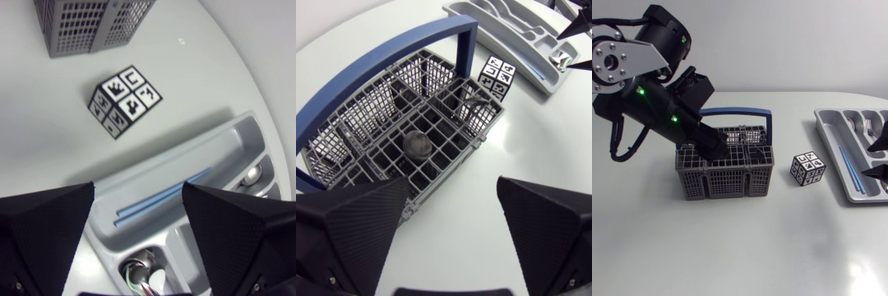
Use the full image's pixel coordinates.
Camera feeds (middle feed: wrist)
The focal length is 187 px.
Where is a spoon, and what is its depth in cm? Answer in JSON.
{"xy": [417, 145], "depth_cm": 17.1}
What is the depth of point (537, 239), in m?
0.059
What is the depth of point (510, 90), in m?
0.384
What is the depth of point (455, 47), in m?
0.422
